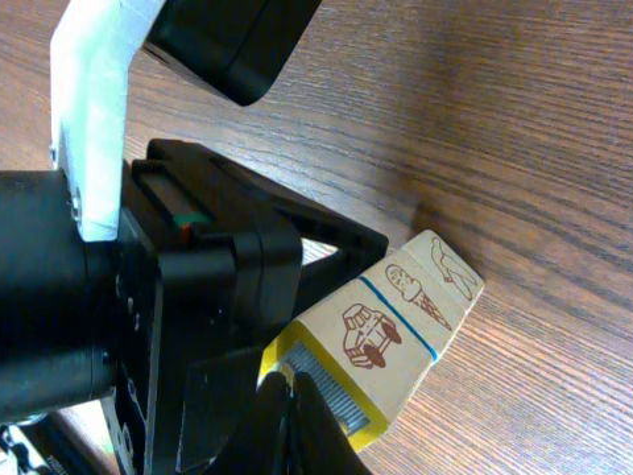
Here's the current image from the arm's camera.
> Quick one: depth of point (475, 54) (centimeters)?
approx. 14.9 cm
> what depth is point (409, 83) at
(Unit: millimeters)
approx. 162 mm
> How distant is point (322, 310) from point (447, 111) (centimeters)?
approx. 9.2 cm
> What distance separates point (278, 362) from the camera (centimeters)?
approx. 10.6 cm
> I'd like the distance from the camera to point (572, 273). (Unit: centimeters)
approx. 14.6 cm
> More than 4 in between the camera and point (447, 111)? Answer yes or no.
yes
